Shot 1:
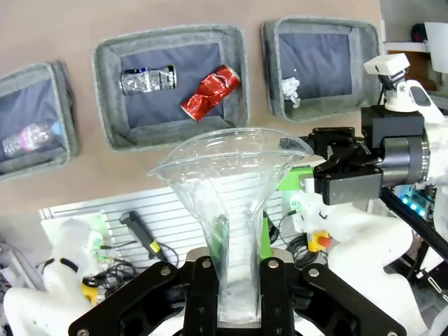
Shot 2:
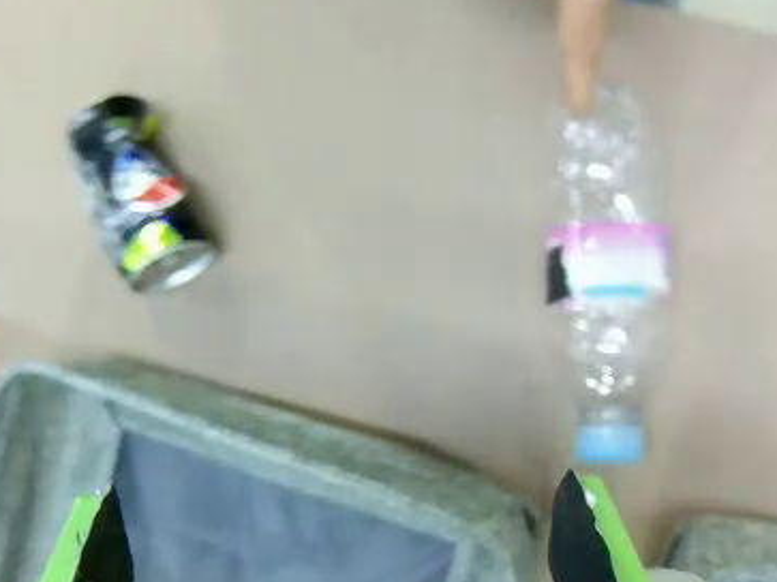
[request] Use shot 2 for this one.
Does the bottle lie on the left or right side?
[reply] right
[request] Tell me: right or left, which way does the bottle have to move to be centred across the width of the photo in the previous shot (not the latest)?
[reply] right
